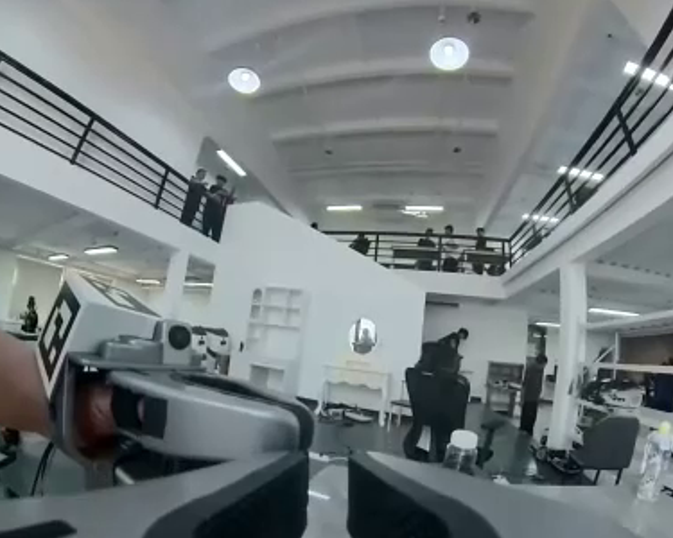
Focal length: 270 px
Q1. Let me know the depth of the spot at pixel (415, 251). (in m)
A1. 6.35 metres

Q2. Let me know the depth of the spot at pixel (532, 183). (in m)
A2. 6.57 metres

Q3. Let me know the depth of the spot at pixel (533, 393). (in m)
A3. 3.54 metres

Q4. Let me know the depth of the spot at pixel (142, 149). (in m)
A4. 3.74 metres

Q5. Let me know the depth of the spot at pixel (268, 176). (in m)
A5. 7.55 metres

